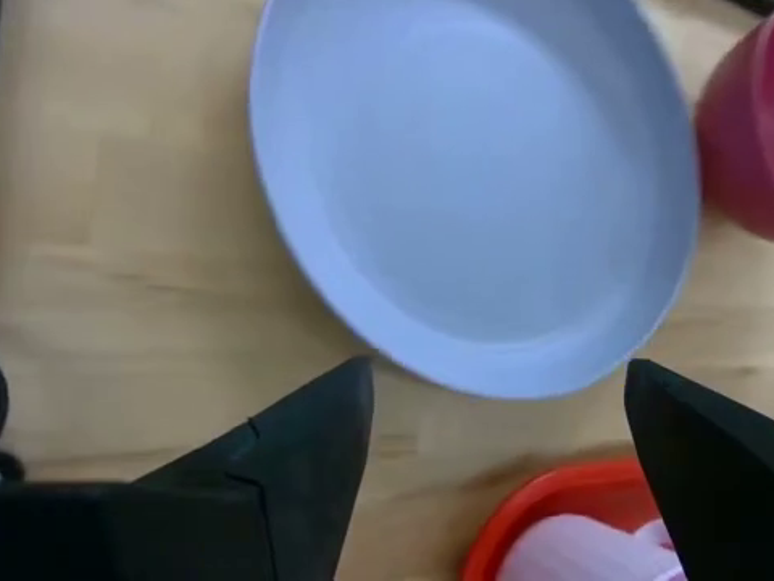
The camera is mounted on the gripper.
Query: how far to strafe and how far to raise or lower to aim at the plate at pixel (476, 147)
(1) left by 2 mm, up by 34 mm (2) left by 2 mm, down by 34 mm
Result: (1)
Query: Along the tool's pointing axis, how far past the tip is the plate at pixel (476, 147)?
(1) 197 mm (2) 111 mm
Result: (1)
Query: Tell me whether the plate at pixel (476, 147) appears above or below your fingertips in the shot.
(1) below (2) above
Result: (2)
